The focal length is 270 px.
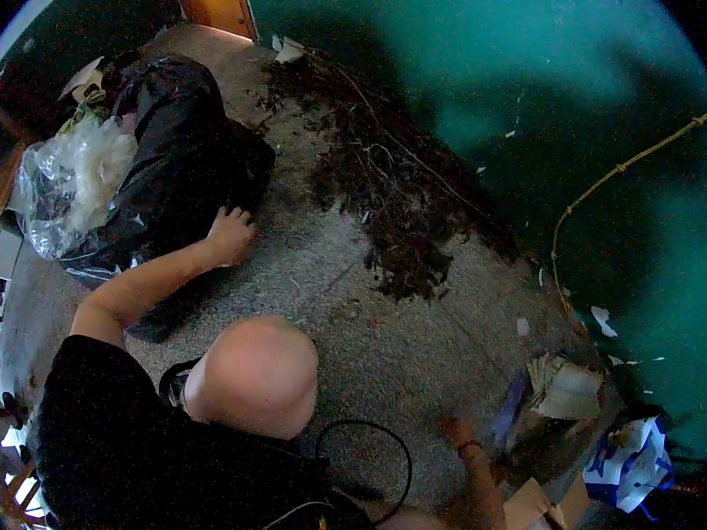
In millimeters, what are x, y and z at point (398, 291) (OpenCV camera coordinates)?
(103, 61, 623)

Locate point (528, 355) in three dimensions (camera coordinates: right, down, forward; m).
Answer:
(0.454, 0.228, 0.570)

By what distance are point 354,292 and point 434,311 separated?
0.640 feet

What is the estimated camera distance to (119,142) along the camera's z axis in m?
0.286

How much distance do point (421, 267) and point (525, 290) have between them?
12.12 inches

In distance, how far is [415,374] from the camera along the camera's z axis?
57.7 cm

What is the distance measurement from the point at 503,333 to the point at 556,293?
0.712 ft

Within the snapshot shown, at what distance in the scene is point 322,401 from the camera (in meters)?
0.560

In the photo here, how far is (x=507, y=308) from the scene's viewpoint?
24.25 inches

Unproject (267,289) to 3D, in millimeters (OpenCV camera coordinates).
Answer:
(-197, 56, 606)

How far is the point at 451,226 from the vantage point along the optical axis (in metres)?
0.655

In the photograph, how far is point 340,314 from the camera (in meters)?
0.606

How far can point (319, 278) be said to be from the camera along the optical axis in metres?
0.618

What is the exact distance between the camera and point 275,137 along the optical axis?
27.56 inches

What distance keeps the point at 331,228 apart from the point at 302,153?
0.777ft

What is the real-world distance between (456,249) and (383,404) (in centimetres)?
41.2

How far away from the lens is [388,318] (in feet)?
2.014
